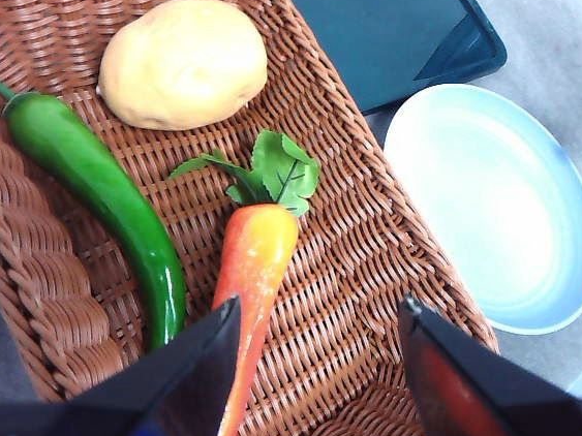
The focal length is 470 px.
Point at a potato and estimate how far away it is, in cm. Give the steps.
Position in the image: (185, 65)
Edge pixels: (101, 64), (266, 64)
Span in the image = 266 - 101 = 165 px
True span ≈ 8.4 cm
Depth = focal length × true span / span in the image = 470 × 8.4 / 165 = 23.9 cm
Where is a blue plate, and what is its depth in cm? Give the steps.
Position in the image: (495, 187)
Edge pixels: (432, 87), (576, 316)
Span in the image = √((576 - 432)² + (316 - 87)²) = 271 px
True span ≈ 20.1 cm
Depth = focal length × true span / span in the image = 470 × 20.1 / 271 = 34.9 cm
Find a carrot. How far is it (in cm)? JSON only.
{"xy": [262, 230], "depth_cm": 23.5}
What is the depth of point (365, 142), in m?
0.268
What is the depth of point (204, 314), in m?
0.248
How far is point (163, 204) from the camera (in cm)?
26.1
